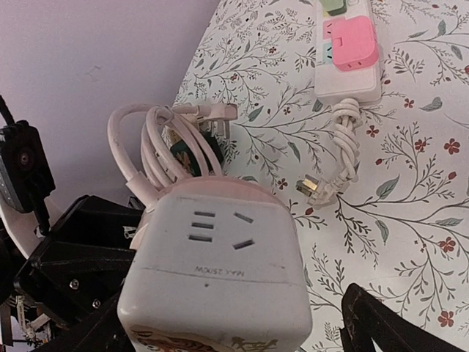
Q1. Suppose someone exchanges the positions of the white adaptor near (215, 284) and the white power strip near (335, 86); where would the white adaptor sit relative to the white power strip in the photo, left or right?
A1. right

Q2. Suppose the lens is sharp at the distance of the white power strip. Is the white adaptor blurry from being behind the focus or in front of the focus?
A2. in front of the focus

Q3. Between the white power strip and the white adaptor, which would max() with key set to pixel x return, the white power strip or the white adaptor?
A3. the white power strip

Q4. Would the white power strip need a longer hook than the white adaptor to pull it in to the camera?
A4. yes

